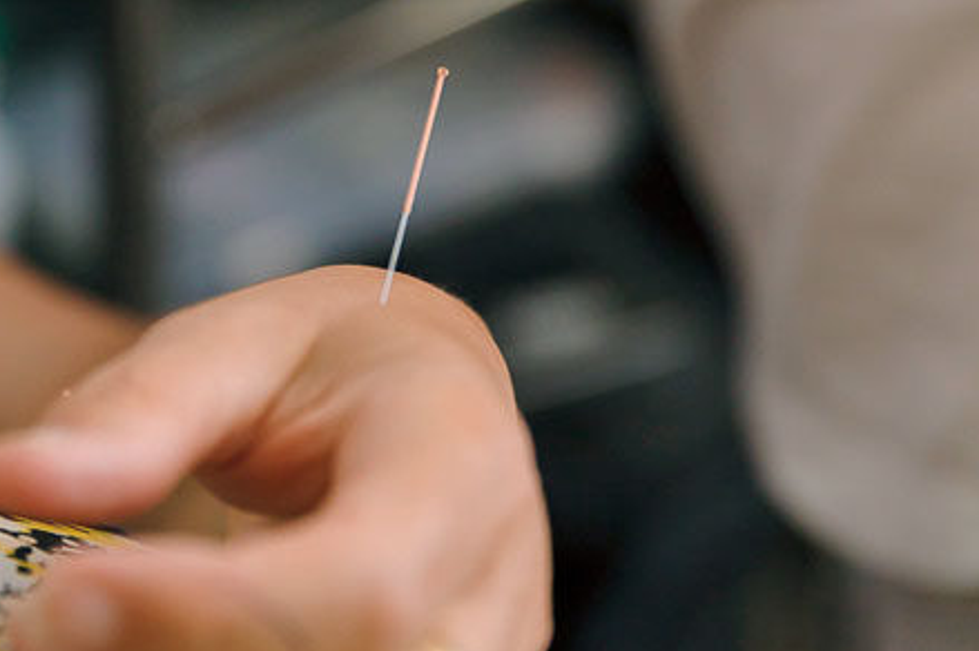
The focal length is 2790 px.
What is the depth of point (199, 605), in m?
0.425
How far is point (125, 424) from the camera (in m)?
0.452
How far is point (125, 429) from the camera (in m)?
0.451
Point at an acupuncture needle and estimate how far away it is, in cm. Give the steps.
Pixel: (413, 186)
Edges: (382, 302), (442, 67)
Size in the image = √((442 - 382)² + (302 - 67)²) = 243 px
True size ≈ 4.6 cm
Depth = focal length · true size / size in the image = 2790 · 4.6 / 243 = 52.8 cm
